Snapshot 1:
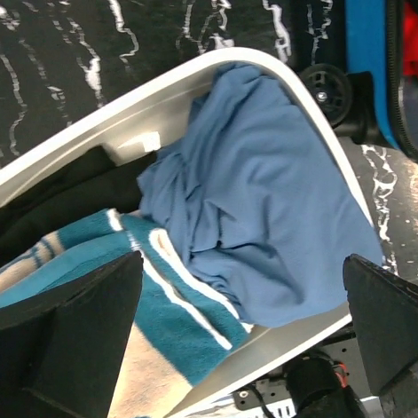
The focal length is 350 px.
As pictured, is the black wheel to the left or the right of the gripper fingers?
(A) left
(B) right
(B) right

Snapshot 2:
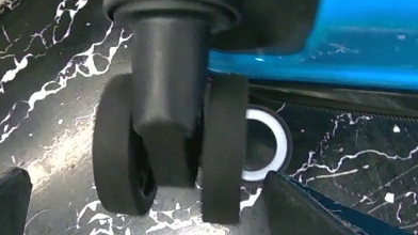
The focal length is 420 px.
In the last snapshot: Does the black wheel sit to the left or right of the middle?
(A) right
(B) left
(B) left

